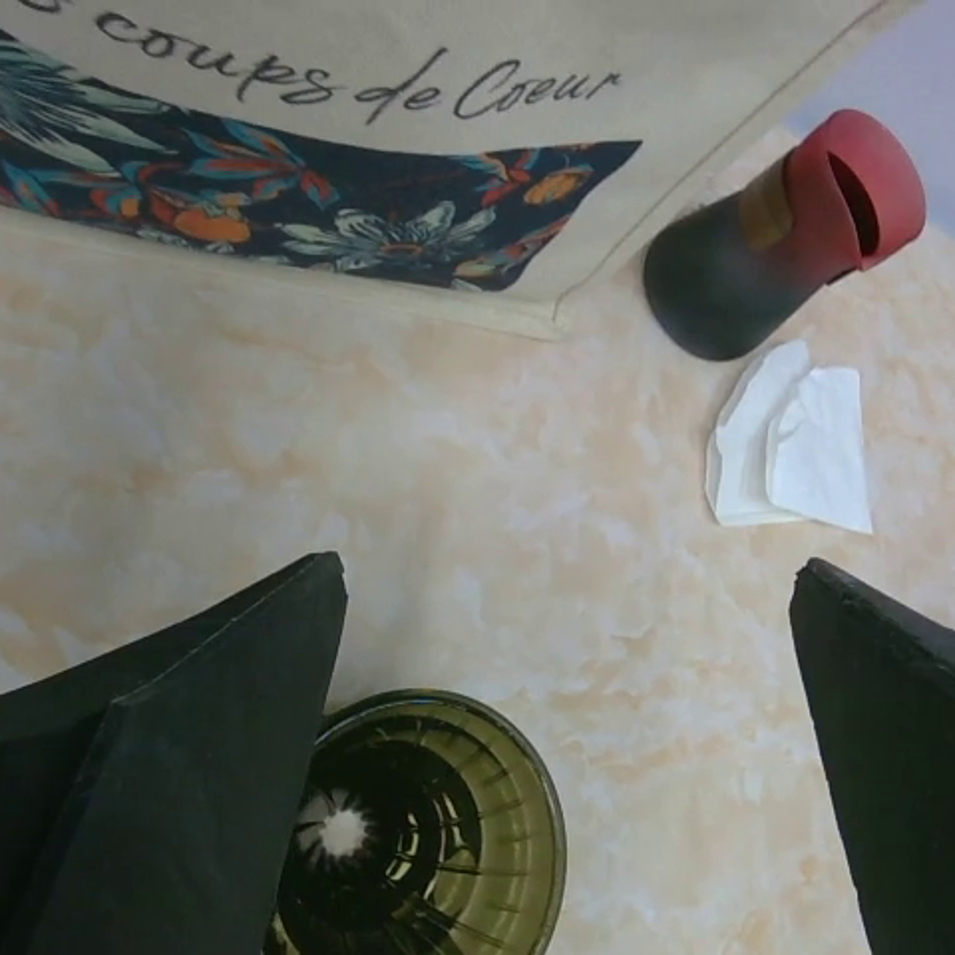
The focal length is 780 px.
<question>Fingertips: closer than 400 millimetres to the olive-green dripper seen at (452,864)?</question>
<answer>Yes</answer>
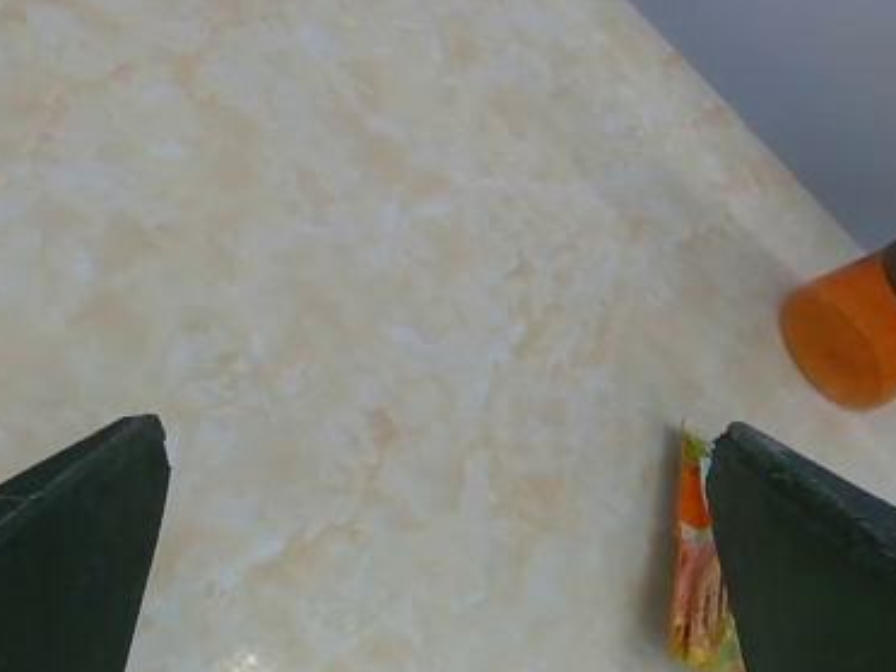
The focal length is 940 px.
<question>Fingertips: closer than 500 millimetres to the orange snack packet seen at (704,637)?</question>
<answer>Yes</answer>
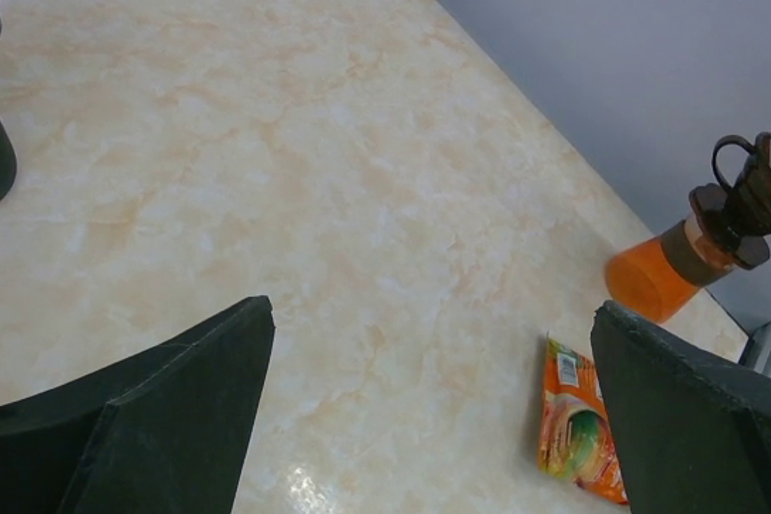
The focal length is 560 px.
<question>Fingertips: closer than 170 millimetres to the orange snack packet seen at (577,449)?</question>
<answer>No</answer>
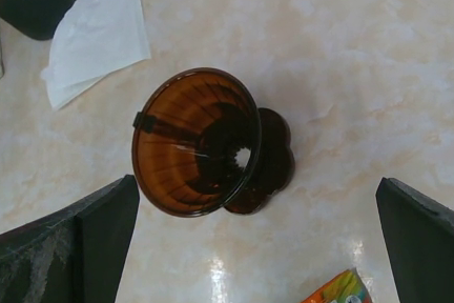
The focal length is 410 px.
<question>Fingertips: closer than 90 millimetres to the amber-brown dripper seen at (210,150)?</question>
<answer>No</answer>
